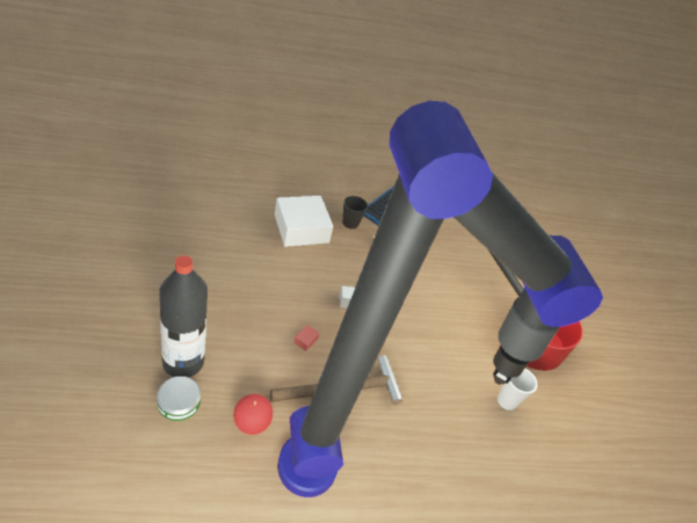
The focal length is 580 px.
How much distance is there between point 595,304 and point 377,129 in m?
1.368

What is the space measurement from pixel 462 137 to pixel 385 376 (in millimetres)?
807

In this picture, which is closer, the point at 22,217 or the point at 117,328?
the point at 117,328

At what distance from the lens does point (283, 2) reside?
264.8 cm

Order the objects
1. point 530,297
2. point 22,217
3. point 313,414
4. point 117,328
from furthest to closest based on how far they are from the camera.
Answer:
point 22,217, point 117,328, point 313,414, point 530,297

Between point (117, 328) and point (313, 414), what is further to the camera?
point (117, 328)

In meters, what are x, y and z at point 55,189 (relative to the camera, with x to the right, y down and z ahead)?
(-0.784, -0.193, 1.521)

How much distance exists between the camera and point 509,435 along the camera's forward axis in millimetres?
1282

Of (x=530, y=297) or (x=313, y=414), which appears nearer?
(x=530, y=297)

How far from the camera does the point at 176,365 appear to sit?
1.184 meters

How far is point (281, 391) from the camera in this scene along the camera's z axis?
3.985ft

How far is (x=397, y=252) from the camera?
679 millimetres

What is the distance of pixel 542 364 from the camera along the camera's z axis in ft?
4.610

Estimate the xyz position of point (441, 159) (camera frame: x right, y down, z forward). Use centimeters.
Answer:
(9.1, -10.0, 56.1)

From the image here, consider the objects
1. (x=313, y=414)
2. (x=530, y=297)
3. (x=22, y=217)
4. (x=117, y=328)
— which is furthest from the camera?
(x=22, y=217)

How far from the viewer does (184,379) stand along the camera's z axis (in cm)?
117.8

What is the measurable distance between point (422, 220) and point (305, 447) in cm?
54.5

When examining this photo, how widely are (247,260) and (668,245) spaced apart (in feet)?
4.477

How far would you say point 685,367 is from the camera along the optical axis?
152.8 centimetres

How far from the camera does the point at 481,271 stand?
1627 mm

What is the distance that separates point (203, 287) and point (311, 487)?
0.419m

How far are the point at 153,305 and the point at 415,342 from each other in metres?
0.623

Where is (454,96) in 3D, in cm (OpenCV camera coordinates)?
(43.0, -67.1, 232.0)
